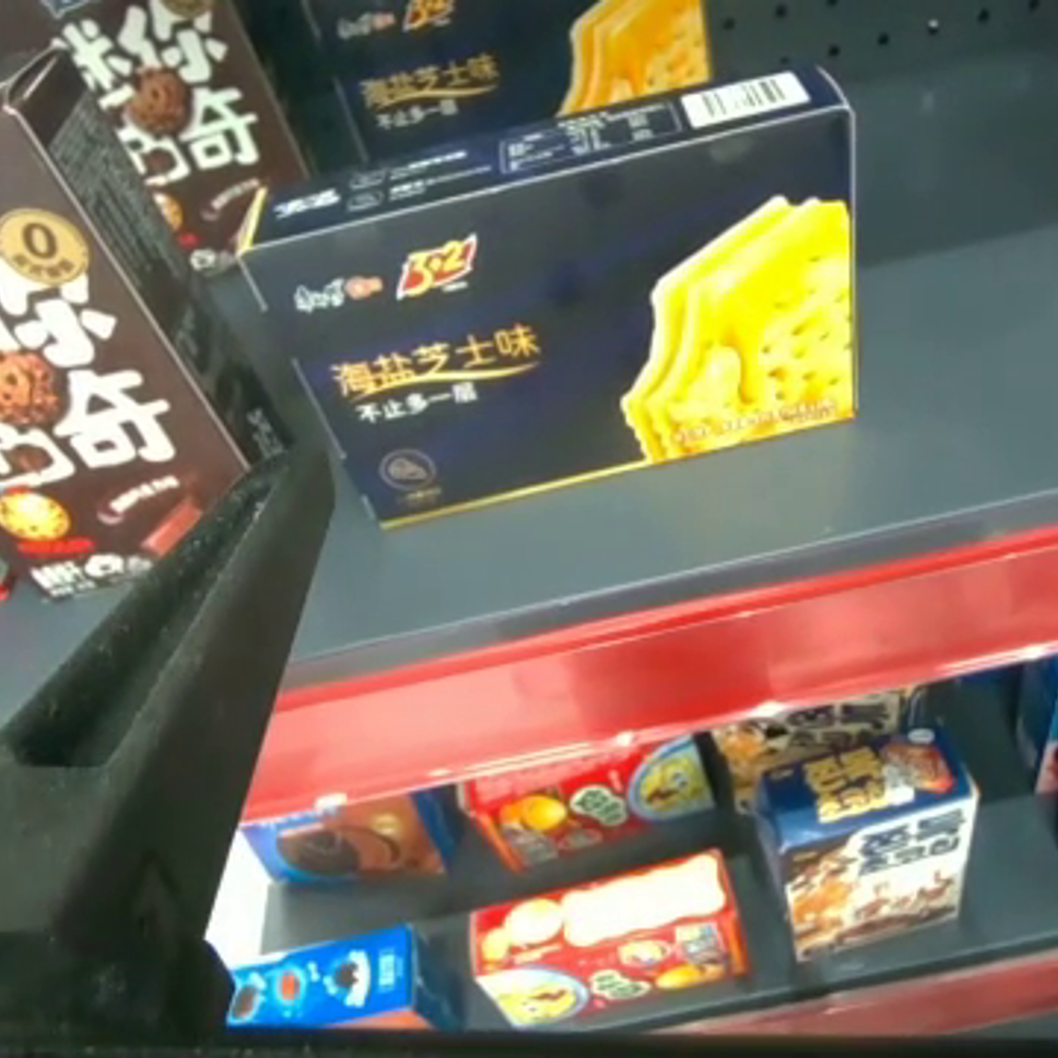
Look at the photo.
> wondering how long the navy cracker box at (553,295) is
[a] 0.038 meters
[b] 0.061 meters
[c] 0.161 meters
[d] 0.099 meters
c
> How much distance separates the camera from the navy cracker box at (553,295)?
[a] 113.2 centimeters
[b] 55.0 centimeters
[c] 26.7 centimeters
c
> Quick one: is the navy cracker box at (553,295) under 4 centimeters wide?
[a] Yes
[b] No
b
